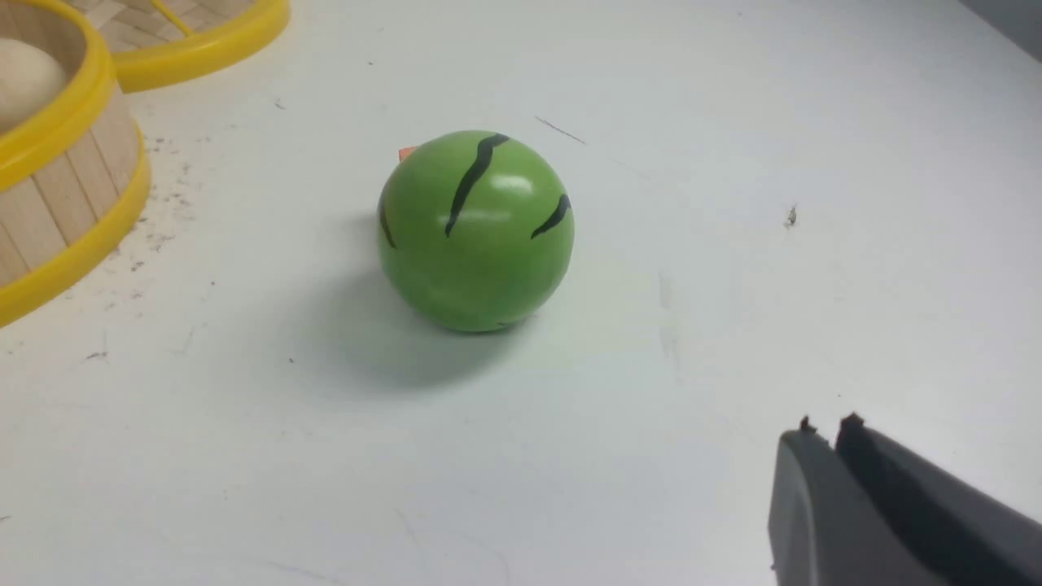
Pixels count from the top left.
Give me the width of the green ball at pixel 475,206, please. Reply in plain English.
I'd estimate 2.8 inches.
